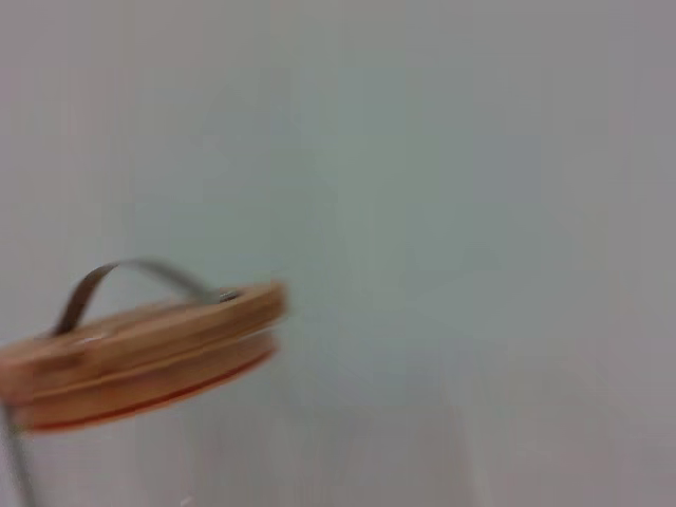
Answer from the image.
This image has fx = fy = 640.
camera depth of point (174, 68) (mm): 463
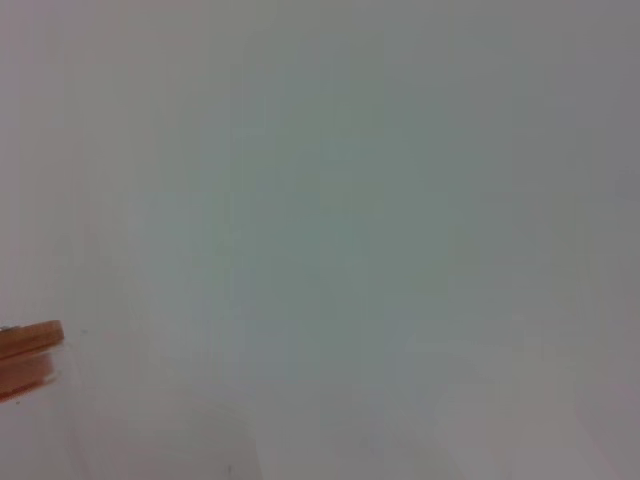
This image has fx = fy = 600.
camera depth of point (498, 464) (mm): 412
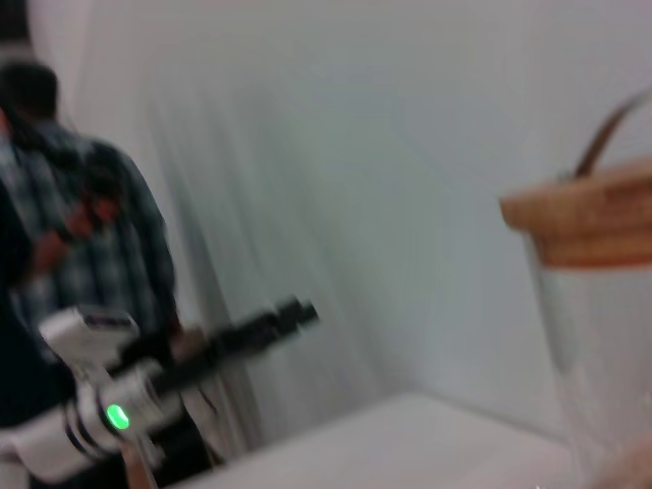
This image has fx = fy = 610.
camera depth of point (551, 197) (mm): 240
